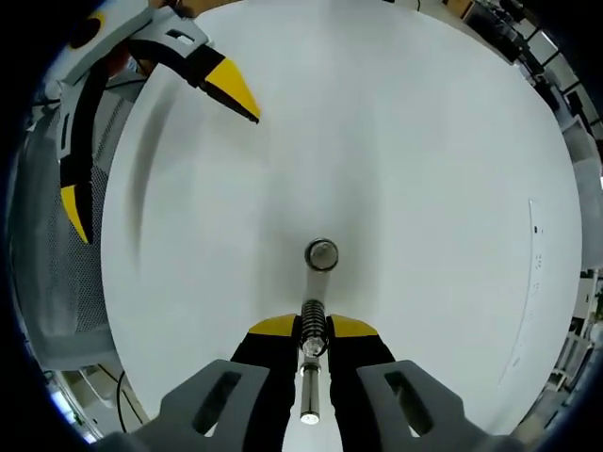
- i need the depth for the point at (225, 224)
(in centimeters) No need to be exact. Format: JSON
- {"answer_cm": 14}
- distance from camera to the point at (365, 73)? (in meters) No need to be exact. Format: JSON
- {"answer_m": 0.15}
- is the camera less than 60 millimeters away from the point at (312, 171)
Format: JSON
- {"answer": false}
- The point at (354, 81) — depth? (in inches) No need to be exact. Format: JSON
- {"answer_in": 6}
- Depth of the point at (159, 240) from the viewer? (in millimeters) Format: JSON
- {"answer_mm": 140}
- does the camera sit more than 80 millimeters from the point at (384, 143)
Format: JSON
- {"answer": true}
